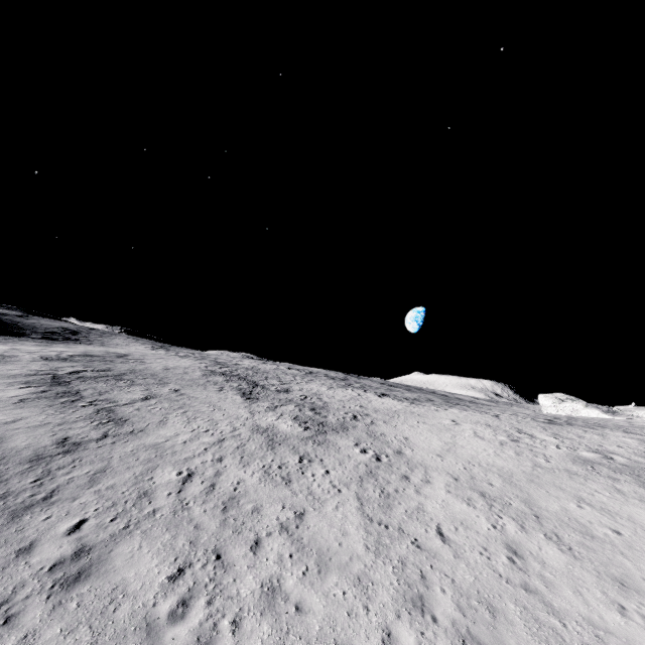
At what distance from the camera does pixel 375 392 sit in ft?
153

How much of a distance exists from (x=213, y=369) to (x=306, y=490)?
35888 mm

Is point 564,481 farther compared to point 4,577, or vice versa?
point 564,481

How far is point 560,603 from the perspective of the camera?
25.9 feet

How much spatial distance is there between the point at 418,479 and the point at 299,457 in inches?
220

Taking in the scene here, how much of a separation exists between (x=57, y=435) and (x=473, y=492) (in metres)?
18.8

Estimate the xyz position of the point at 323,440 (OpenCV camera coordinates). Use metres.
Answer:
(0.03, 6.82, 18.56)

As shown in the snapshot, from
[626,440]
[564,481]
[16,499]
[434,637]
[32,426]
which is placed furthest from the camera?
[626,440]

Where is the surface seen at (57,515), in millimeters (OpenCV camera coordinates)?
(-7972, 5816, 9719)

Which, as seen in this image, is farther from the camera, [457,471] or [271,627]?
[457,471]

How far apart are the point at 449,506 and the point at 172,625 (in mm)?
9586

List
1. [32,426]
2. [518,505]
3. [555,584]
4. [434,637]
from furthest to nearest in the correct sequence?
[32,426] > [518,505] > [555,584] > [434,637]

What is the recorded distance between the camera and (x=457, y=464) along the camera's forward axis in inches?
643

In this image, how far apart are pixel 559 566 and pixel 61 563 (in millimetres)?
13252

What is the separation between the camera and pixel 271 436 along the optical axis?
18406 millimetres

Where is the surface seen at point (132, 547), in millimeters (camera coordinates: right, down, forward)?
(-5164, 6122, 8766)

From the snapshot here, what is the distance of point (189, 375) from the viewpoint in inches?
1427

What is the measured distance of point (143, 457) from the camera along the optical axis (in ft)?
46.2

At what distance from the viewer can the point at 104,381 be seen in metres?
26.7

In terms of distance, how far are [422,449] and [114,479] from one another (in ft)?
48.8

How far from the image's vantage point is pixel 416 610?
7.50 meters

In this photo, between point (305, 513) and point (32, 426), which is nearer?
point (305, 513)

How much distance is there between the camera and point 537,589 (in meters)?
8.31
